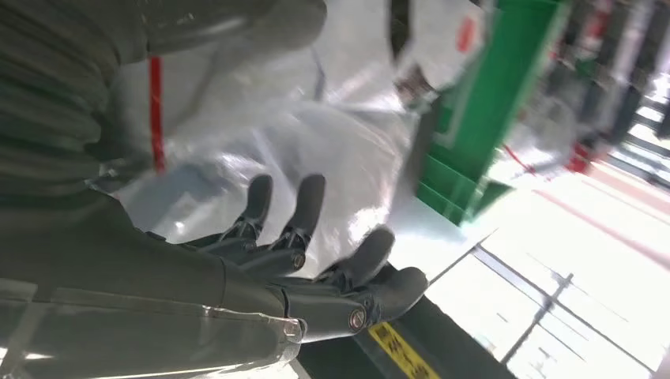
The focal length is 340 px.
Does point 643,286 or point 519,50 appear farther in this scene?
point 643,286

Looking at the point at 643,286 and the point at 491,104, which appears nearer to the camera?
the point at 491,104

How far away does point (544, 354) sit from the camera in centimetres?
208.3

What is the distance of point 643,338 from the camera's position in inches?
85.94

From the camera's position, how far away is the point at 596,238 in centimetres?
222.4

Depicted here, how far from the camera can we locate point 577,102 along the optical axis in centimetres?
39.4

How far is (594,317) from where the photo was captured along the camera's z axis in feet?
7.406

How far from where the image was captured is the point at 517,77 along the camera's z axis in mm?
346

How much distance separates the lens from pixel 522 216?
2.538 meters

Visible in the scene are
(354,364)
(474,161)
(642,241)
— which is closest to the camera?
(354,364)

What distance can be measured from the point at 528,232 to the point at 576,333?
2.382ft

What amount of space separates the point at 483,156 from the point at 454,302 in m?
2.155

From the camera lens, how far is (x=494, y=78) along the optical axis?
0.362 m

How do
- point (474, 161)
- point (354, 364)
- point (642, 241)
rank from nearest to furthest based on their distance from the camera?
point (354, 364) → point (474, 161) → point (642, 241)

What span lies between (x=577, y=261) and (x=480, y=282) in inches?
26.97

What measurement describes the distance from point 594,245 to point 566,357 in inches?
29.72

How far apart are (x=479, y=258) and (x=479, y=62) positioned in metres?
2.440

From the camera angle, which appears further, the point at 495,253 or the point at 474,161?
the point at 495,253

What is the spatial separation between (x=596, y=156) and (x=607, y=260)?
2.372 meters

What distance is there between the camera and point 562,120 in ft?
1.317

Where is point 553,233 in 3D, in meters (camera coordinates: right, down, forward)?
(1.573, 0.281, 2.417)

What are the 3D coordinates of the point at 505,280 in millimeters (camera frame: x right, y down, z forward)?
(1224, 619, 2415)

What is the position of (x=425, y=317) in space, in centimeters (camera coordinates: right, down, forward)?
(8.6, 11.7, 31.9)
